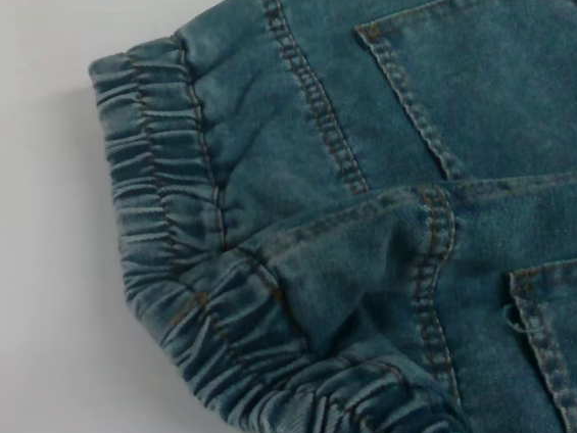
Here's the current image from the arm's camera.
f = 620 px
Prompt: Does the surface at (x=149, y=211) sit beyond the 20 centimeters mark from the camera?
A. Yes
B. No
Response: A

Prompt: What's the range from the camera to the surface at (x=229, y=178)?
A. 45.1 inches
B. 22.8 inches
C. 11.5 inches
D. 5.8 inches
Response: C

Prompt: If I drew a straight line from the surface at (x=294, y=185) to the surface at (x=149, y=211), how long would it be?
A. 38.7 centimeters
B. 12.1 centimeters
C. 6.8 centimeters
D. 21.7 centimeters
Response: C

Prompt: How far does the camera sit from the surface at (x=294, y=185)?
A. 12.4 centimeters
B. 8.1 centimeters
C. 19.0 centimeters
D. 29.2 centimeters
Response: D

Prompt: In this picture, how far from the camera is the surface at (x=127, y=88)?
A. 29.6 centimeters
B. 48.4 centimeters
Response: A

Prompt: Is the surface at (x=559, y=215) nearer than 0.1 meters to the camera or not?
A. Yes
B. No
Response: B

